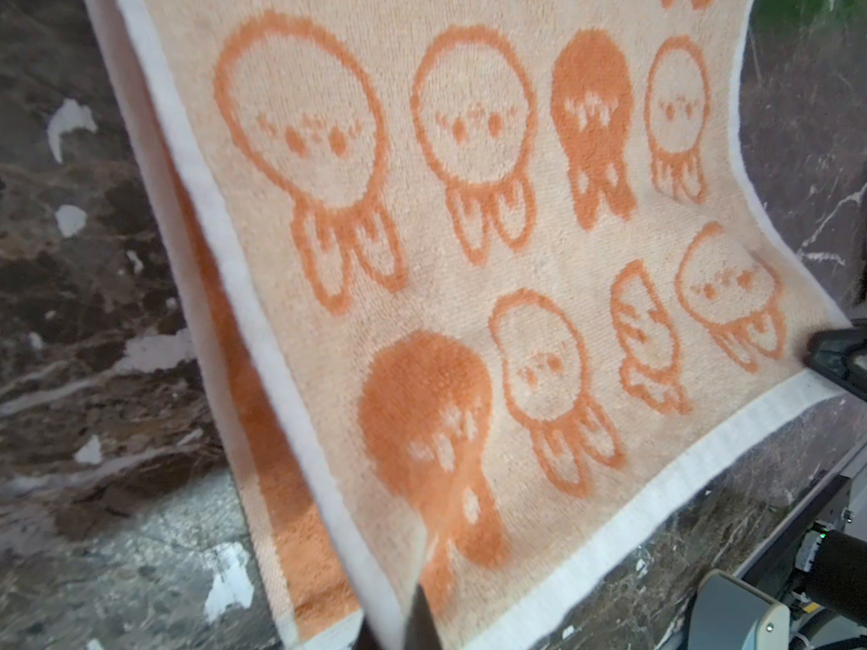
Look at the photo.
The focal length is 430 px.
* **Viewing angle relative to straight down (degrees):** 36 degrees
